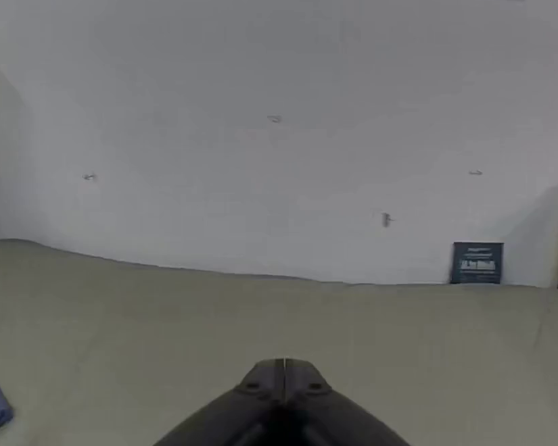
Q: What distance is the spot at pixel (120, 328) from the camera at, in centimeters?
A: About 77.4 centimeters
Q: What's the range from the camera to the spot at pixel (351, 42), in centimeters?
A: About 101.2 centimeters
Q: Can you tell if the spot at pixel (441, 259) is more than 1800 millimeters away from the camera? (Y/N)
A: N
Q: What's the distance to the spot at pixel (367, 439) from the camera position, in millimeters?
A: About 72 millimeters
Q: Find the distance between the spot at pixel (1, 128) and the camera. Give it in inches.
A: About 48.1 inches
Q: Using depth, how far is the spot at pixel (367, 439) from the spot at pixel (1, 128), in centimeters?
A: About 164.2 centimeters
